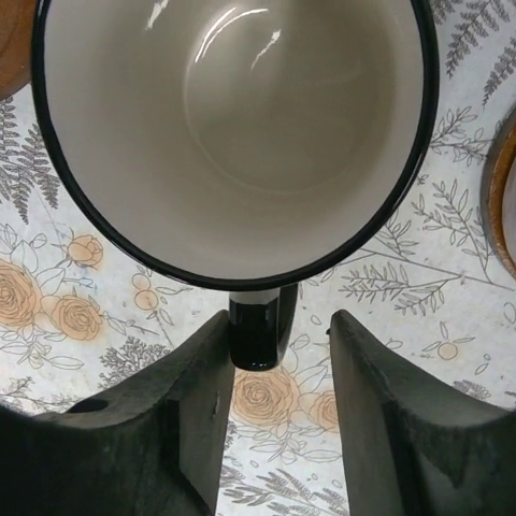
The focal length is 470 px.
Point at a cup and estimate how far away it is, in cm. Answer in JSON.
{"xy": [238, 112], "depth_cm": 16.6}
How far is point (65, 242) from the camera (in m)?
0.233
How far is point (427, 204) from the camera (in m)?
0.202
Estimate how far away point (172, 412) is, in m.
0.072
